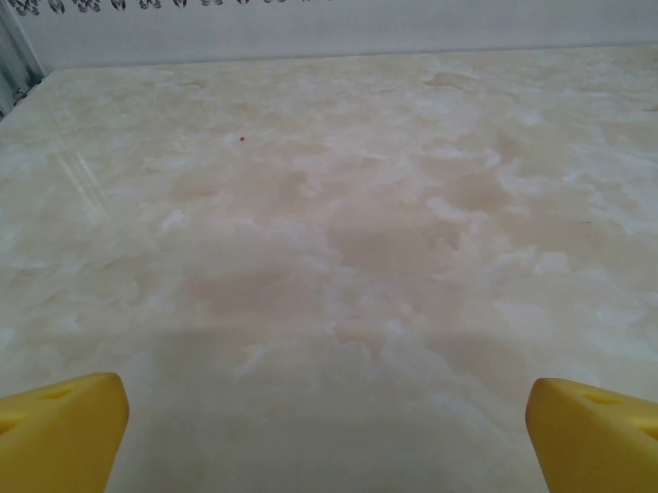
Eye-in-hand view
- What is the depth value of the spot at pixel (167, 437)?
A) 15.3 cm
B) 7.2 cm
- A)
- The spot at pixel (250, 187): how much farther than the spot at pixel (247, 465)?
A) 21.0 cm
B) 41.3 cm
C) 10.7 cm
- C)
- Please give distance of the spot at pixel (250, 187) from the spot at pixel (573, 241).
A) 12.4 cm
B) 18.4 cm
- B)
